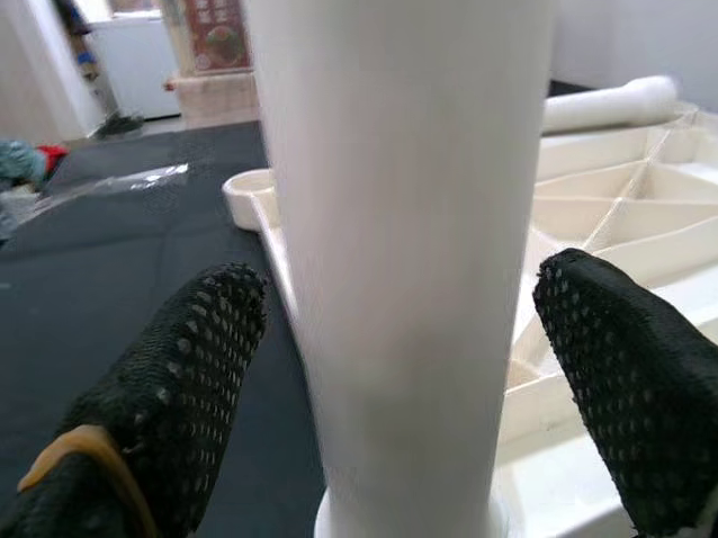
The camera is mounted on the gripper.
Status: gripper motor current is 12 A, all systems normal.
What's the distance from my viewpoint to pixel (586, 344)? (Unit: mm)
80 mm
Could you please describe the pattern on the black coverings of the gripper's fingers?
They are covered with rows of small, light grey dots.
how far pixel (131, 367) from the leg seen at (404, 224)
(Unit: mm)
44 mm
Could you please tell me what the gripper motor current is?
It is 12 A.
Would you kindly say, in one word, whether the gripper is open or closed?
Open
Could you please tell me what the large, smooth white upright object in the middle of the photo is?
It is a white cylindrical post that looks like a plastic furniture leg.
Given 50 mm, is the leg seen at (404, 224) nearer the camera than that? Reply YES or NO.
NO
